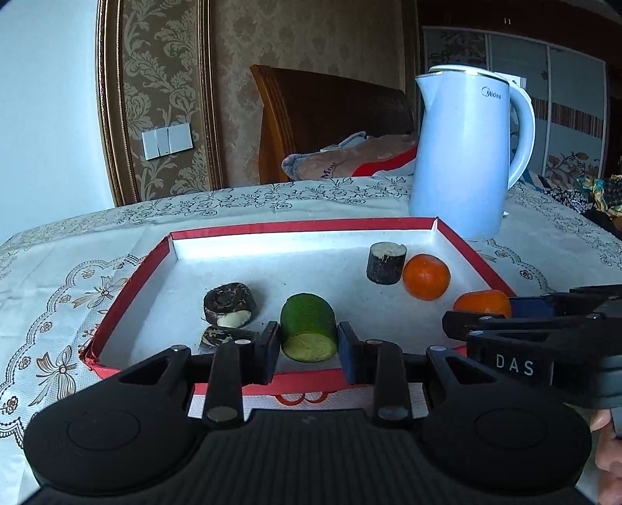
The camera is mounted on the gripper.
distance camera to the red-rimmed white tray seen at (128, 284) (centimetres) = 22
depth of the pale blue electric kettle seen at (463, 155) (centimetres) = 31
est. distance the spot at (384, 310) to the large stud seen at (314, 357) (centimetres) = no large stud in view
